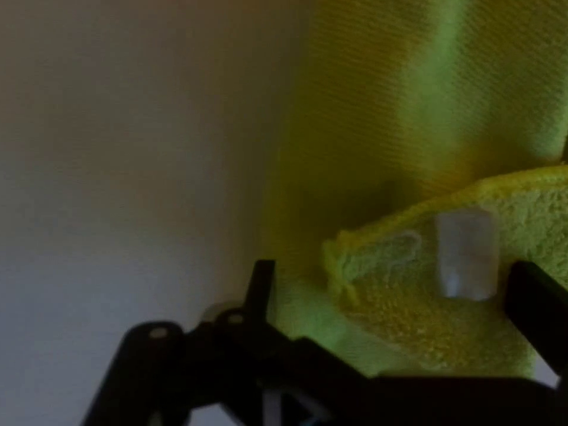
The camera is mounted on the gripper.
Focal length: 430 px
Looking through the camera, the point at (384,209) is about 15.0 centimetres away.
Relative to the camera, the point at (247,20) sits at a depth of 13.8 centimetres.
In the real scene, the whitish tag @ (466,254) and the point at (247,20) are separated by 10.6 centimetres, point to point.
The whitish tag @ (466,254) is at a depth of 14.5 centimetres.
